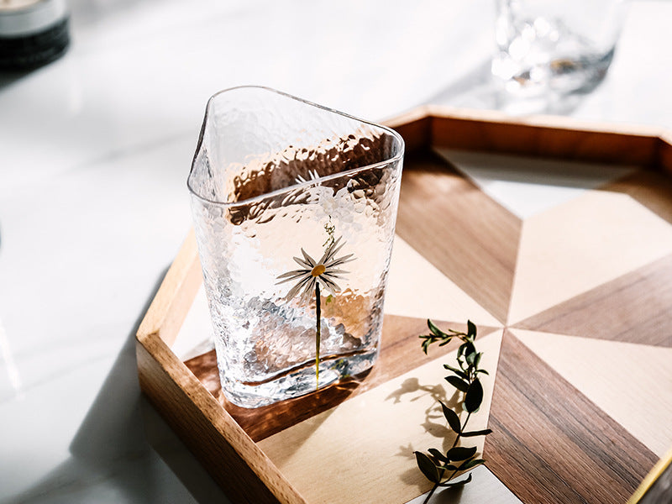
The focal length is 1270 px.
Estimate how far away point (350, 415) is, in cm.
49.2
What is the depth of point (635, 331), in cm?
54.0
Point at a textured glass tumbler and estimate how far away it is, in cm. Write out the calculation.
Location: (291, 240)
Opposite edges: (289, 97), (294, 396)
Apparent span = sqrt((294 - 289)^2 + (396 - 97)^2) = 299 px
Physical span ≈ 11.3 cm
Distance from the camera = focal length * physical span / apparent span = 1270 * 11.3 / 299 = 48.0 cm
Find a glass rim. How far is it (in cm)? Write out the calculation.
Location: (297, 184)
Opposite edges: (193, 157), (405, 144)
Apparent span = sqrt((405 - 193)^2 + (157 - 144)^2) = 212 px
Physical span ≈ 7.7 cm
Distance from the camera = focal length * physical span / apparent span = 1270 * 7.7 / 212 = 46.1 cm
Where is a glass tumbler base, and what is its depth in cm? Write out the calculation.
Location: (297, 380)
Opposite edges: (227, 397), (375, 360)
Apparent span = sqrt((375 - 227)^2 + (397 - 360)^2) = 153 px
Physical span ≈ 5.9 cm
Distance from the camera = focal length * physical span / apparent span = 1270 * 5.9 / 153 = 49.0 cm
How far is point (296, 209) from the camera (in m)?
0.449
